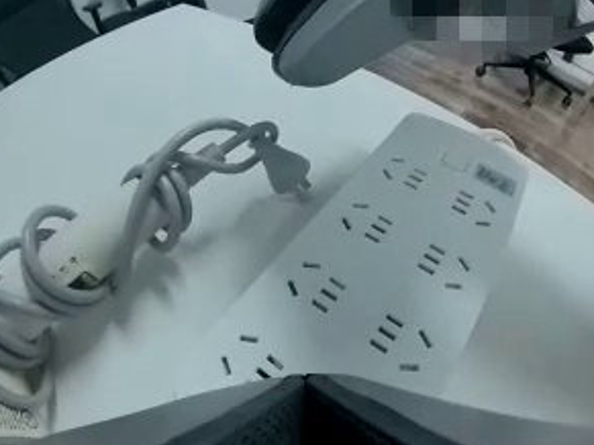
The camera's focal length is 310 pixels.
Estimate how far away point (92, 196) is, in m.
0.214
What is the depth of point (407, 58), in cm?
186.8
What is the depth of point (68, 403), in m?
0.130
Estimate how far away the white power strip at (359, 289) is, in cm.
13.6
